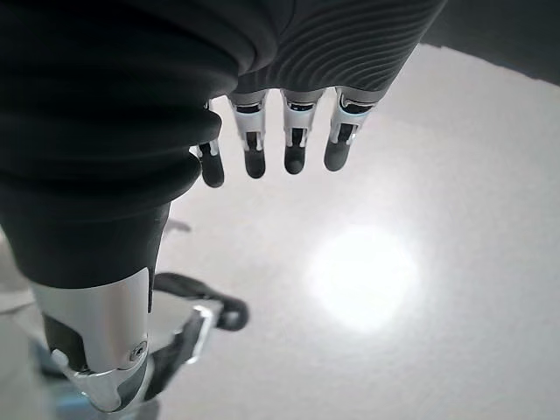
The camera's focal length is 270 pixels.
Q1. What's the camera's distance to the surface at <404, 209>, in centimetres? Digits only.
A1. 51.9

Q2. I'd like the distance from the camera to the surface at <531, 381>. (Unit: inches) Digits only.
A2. 19.8

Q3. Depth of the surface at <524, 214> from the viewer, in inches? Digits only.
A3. 21.0

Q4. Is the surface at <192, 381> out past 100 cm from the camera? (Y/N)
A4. N

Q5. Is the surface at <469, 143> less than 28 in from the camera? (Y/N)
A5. Y

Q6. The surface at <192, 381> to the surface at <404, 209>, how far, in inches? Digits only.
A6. 19.7

